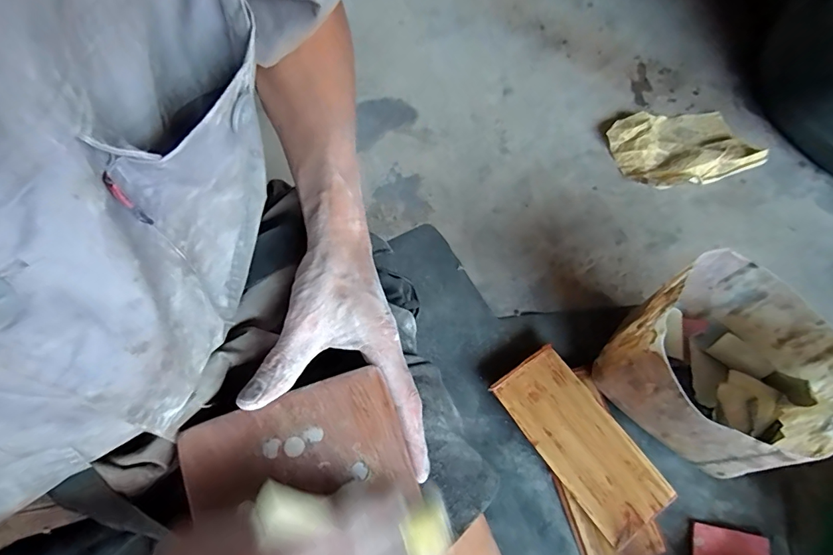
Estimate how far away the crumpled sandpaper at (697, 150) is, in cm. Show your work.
Edge pixels: (609, 150), (767, 150)
Physical size ≈ 30.1 cm
Size in pixels = 767 - 609 = 158 px
Focal length ≈ 440 px
Depth = focal length × physical size / size in pixels = 440 × 30.1 / 158 = 83.8 cm
